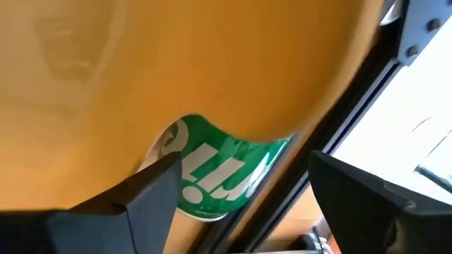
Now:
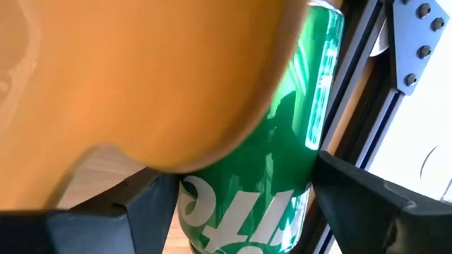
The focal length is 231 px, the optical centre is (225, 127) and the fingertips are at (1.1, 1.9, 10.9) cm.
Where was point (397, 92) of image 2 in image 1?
[396, 63]
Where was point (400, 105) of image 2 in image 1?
[395, 75]
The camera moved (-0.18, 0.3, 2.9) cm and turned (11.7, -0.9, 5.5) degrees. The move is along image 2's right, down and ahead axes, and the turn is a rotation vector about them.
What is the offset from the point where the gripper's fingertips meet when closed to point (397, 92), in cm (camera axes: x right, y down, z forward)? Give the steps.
In image 1: (396, 63)
Lens distortion: small
Without the rotation = (396, 63) rotated by (-11.7, 0.9, -5.5) degrees = (390, 96)
Parallax in x = 390 - 397 = -7 px, too small to triangulate
Estimated depth ≈ 17.3 cm
Right of the camera ≈ 13.1 cm
Down from the camera ≈ -2.6 cm
From the fingertips = (right, down, depth) - fingertips = (13.1, -2.6, 17.3) - (1.1, 1.9, 10.9) = (12.0, -4.5, 6.4) cm
Would closing now pinch that exact spot? no
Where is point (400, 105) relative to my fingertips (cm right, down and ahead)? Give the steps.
In image 1: (395, 75)
Lens distortion: small
Without the rotation = (395, 75) rotated by (-11.7, 0.9, -5.5) degrees = (392, 107)
Parallax in x = 392 - 400 = -8 px, too small to triangulate
Estimated depth ≈ 17.9 cm
Right of the camera = (x - centre x) * depth / focal length = (400 - 225) * 17.9 / 231 = 13.6 cm
Down from the camera = (y - centre y) * depth / focal length = (105 - 127) * 17.9 / 231 = -1.7 cm
From the fingertips = (right, down, depth) - fingertips = (13.6, -1.7, 17.9) - (1.1, 1.9, 10.9) = (12.5, -3.6, 7.0) cm
Would closing now pinch that exact spot? no
